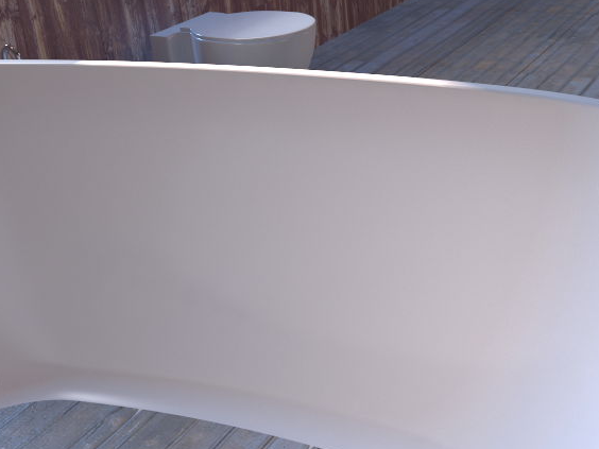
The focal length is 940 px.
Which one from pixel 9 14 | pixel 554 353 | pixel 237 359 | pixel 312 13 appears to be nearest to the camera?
pixel 554 353

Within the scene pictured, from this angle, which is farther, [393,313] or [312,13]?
[312,13]

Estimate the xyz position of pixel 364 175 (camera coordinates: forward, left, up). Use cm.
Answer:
(171, -12, 9)

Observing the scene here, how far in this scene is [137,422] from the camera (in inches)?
75.2

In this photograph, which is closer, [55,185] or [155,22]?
[55,185]

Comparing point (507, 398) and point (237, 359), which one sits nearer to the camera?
point (507, 398)

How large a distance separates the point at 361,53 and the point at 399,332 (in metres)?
2.74

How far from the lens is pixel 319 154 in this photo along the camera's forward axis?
1746mm

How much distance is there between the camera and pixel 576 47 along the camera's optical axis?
4.08 m

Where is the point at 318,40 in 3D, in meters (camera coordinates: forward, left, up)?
(4.46, -0.09, 0.86)

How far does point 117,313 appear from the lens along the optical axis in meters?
2.02

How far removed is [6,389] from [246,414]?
0.55 metres

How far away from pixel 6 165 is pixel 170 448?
0.70 meters

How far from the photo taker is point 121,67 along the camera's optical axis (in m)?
1.90

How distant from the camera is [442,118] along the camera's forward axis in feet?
5.28

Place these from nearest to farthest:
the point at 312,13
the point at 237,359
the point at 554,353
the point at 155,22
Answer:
1. the point at 554,353
2. the point at 237,359
3. the point at 155,22
4. the point at 312,13

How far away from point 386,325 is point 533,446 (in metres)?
0.36

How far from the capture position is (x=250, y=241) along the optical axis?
1.86 m

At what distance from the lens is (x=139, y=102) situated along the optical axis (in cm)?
190

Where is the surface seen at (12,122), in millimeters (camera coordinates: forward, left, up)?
(2012, 597, 211)

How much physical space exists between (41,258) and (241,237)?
48cm

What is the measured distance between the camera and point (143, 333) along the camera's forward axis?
6.55 feet

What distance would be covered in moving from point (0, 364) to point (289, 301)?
0.68m
